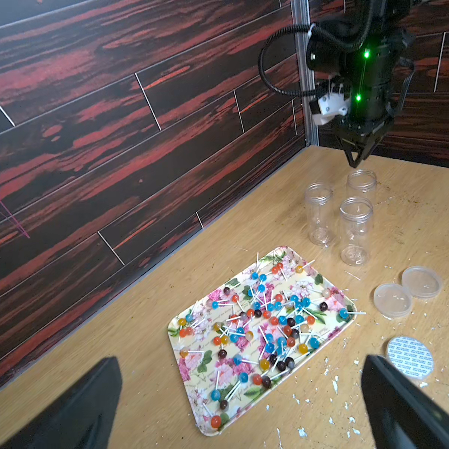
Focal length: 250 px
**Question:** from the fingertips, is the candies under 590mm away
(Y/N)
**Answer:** Y

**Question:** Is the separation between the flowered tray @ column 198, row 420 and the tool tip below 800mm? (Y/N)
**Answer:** Y

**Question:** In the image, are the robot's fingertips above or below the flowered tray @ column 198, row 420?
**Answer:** above

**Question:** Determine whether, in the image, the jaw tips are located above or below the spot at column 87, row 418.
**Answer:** above

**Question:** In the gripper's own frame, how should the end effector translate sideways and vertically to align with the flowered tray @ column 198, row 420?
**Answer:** left by 55mm, then down by 312mm

